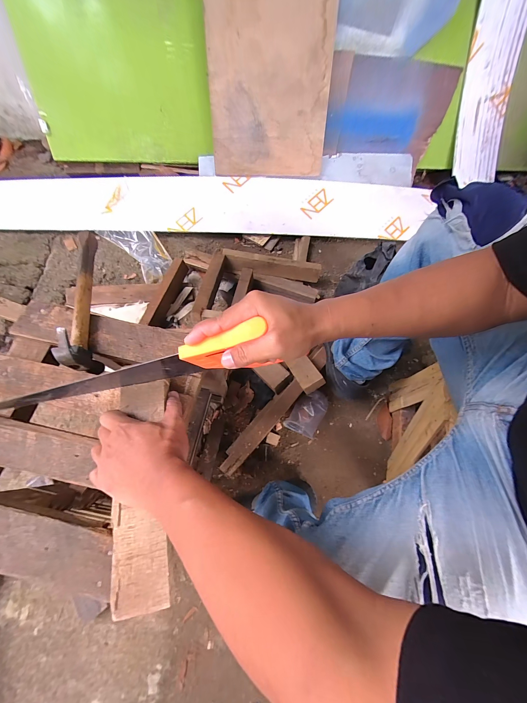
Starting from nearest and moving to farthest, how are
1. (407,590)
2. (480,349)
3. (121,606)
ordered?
(407,590) → (121,606) → (480,349)

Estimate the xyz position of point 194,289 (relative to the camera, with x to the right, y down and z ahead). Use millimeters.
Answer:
(-239, -216, 877)

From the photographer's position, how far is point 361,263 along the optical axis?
2.448ft

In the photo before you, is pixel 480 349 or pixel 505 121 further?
pixel 505 121

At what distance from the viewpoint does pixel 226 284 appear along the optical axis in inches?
36.62

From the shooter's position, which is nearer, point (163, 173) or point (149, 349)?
point (149, 349)

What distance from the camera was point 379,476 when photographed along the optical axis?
0.713m

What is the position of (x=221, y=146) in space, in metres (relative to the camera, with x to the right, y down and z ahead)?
(-0.146, -0.712, 0.874)

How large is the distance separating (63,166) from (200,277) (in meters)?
0.688

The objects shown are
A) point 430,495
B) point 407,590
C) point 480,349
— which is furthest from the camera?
point 480,349

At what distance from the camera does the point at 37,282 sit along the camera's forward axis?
87.0 centimetres

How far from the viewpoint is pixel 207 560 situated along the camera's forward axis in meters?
0.186

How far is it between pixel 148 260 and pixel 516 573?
1.039 m

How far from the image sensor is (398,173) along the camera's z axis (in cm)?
112.5

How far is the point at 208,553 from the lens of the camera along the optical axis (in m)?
0.189

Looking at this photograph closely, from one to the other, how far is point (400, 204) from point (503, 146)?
1.942ft

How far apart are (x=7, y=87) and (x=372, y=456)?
177.5 cm

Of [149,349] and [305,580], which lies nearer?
[305,580]

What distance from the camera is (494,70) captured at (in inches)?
40.28

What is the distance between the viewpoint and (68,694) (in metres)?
0.524

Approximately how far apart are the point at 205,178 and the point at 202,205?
12.9cm

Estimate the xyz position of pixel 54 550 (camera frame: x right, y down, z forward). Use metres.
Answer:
(-0.247, 0.236, 0.298)

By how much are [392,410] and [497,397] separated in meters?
0.399
